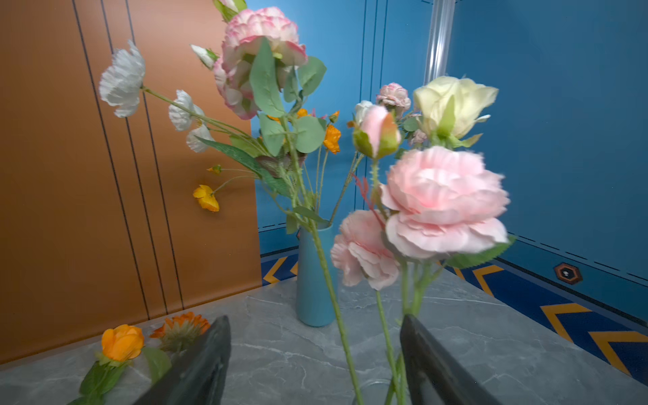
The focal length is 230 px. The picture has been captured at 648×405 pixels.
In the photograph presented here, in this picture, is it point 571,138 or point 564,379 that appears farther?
point 571,138

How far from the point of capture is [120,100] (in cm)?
21.9

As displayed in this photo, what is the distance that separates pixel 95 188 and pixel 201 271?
10.82 inches

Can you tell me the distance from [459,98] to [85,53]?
59.1 centimetres

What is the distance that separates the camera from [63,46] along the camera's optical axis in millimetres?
383

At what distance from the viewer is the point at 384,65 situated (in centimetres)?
67.6

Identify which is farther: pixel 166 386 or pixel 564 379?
pixel 564 379

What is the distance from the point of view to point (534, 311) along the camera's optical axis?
0.59 meters

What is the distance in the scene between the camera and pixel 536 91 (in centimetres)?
53.4

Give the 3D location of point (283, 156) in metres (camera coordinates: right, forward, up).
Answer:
(-0.029, 0.203, 0.035)

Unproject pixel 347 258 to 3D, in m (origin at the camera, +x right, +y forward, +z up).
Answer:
(0.025, 0.181, -0.045)

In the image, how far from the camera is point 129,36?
41.5 centimetres

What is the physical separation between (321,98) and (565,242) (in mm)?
665

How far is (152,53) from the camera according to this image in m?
0.43

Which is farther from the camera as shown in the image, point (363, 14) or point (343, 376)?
point (363, 14)

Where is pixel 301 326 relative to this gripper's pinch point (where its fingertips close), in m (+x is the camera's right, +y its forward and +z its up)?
(-0.032, 0.417, -0.219)

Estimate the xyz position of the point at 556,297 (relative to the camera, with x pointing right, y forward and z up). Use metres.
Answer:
(0.579, 0.544, -0.224)

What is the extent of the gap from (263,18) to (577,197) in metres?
0.70

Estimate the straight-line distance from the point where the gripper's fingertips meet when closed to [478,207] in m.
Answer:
0.10

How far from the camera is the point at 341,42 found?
0.60 m

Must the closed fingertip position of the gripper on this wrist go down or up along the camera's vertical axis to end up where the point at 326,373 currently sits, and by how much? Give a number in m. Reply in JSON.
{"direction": "down", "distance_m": 0.249}

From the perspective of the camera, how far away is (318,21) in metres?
0.56

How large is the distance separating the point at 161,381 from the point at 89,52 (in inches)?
22.36

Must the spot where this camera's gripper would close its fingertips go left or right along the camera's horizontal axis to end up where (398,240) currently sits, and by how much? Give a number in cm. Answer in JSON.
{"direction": "right", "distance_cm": 5.0}

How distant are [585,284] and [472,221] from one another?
656 mm

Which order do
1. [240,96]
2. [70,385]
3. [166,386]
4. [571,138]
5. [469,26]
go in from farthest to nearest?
[469,26], [571,138], [70,385], [240,96], [166,386]

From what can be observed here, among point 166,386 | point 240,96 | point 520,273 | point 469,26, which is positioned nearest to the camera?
point 166,386
